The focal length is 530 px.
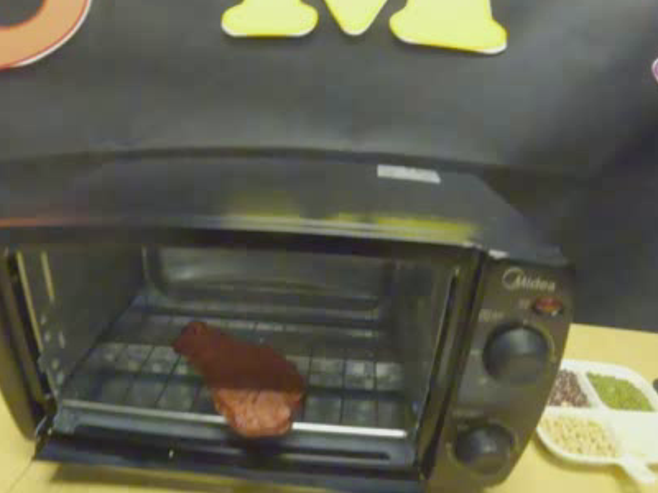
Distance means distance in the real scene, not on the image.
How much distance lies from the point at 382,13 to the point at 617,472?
0.646 meters

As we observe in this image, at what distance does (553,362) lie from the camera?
26.3 centimetres

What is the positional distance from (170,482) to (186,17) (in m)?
0.627

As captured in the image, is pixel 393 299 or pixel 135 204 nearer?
pixel 135 204

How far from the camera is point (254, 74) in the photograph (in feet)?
2.121

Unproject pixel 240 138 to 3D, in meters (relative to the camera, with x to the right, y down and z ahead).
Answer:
(-0.110, -0.163, 0.666)

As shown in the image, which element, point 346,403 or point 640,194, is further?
point 640,194

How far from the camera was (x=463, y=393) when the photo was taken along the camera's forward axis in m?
0.279

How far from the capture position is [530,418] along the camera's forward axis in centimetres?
28.1

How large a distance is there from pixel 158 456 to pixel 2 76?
0.652 metres

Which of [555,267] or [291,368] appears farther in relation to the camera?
[291,368]

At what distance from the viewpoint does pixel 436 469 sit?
0.974ft

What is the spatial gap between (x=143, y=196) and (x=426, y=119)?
0.439 m

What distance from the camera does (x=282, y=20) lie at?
0.631 meters

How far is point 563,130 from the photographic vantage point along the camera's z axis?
2.156 ft

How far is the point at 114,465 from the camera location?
0.295m

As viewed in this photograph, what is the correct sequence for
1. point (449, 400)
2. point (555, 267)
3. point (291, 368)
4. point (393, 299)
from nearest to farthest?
point (555, 267) < point (449, 400) < point (291, 368) < point (393, 299)

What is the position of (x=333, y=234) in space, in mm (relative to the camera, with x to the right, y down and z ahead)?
(2, -7, 263)

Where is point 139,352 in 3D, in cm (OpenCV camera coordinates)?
(-15.2, 9.2, 39.7)

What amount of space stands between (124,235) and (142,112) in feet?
1.484

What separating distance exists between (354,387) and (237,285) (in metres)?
0.192

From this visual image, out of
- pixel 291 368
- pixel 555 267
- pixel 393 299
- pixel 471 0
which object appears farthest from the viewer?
pixel 471 0

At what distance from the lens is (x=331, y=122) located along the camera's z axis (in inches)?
26.14
